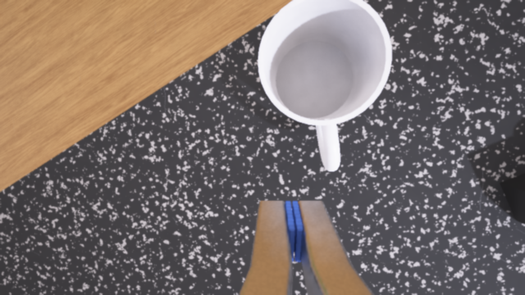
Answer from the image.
Input: How close are the fingertips to the mug at (325,65), distance-wise in cm?
Output: Measured from the fingertips, the mug at (325,65) is 18.3 centimeters away.
Input: What is the separation between the fingertips and the surface at (53,274) in cm?
Output: From the fingertips, the distance to the surface at (53,274) comes to 35.4 centimeters.
Input: After going 40 centimeters forward, am I still short of the surface at (330,93)?
Output: no
Input: gripper axis vs the surface at (330,93): inside 2.4 centimeters?
Output: no
